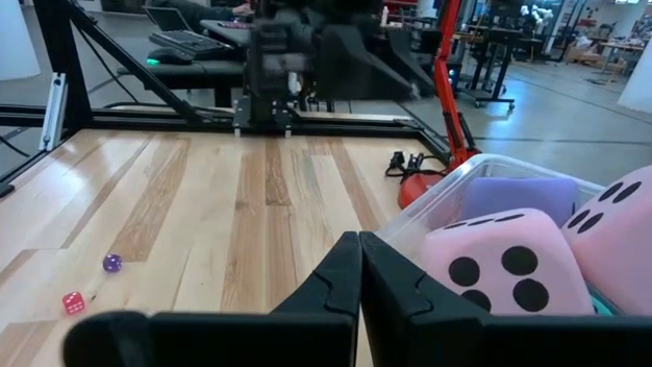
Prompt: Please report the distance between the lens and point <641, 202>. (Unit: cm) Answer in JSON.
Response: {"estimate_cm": 17.6}

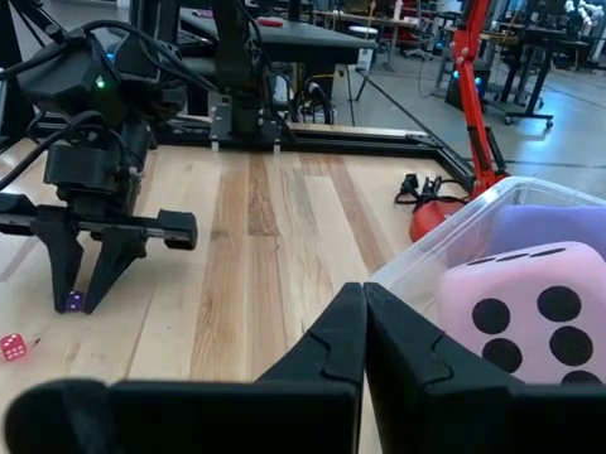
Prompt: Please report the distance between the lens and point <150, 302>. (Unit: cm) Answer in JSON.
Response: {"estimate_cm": 38.7}

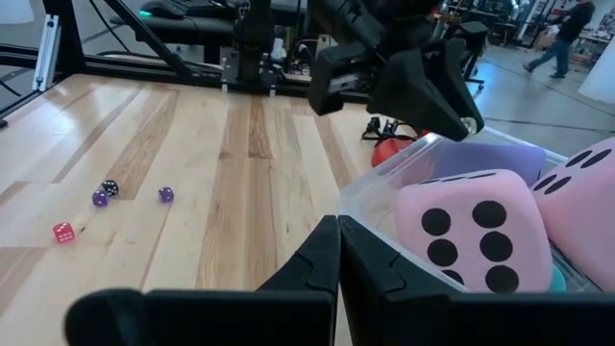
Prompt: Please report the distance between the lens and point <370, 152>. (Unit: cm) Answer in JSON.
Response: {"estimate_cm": 56.7}

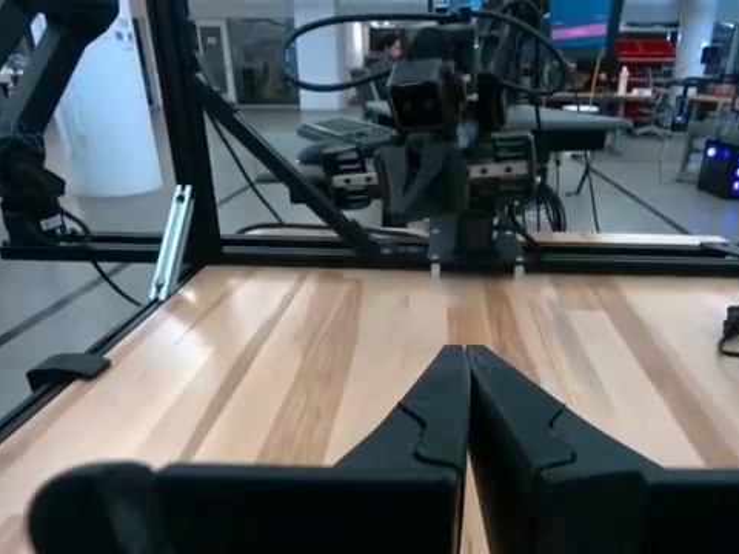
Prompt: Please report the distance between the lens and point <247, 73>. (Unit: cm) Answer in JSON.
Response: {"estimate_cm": 520.7}

